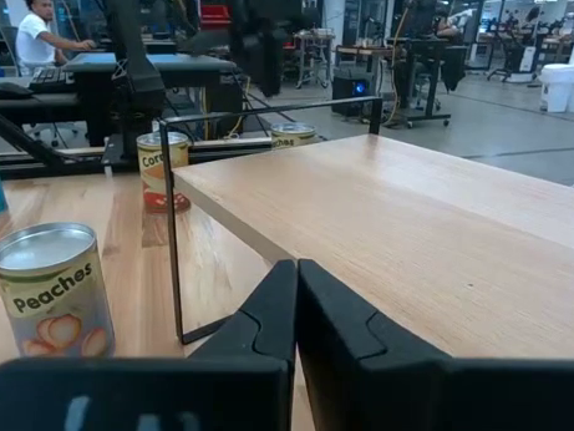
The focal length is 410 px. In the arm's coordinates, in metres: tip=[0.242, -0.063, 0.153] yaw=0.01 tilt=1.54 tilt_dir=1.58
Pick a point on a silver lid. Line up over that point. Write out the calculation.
Silver lid: at (46, 244)
Where the gripper would land: (295, 353)
Error right in the image ≈ -0.154 m
Error up in the image ≈ 0.153 m
Image right, in the arm's axes = (cos(yaw), sin(yaw)) = (cos(0.01), sin(0.01)) = (1.000, 0.010)
Image up, in the arm's axes = (-sin(yaw), cos(yaw)) = (-0.010, 1.000)
Move = error right × image right + error up × image up = -0.154 × (1.000, 0.010) + 0.153 × (-0.010, 1.000) = (-0.156, 0.151) m
New position = tip + move = (0.242, -0.063) + (-0.156, 0.151) = (0.086, 0.088) m
Distance to move = √((-0.156)² + 0.151²) = 0.217 m
Lined up already (within 0.02 m)? 0.217 ≥ 0.02, so no
